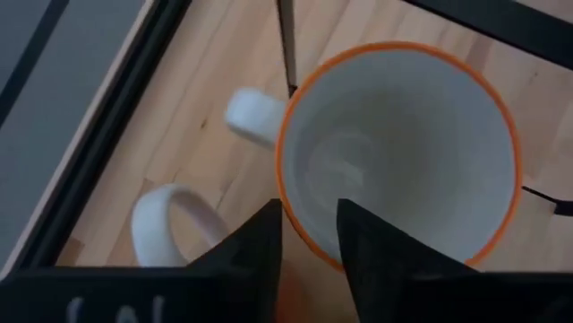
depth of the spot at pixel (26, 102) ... 25 cm.
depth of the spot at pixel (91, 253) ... 24 cm.
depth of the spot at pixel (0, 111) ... 25 cm.
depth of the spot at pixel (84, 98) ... 25 cm.
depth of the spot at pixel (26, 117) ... 25 cm.
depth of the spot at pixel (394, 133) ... 15 cm.
